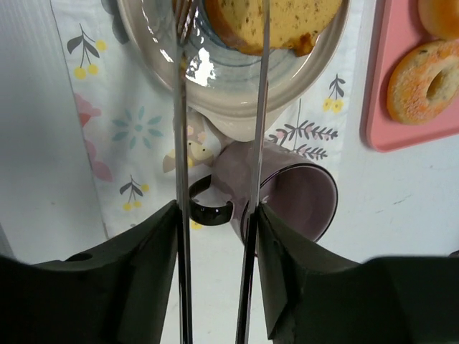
how far forward along the gripper's pointing direction is the purple mug at (287,190) relative to the finger tips
[inches]
Answer: 3.3
Which way is the purple mug at (287,190) from the fingertips, left or right, and how far? [inches]
Answer: right: 2.5
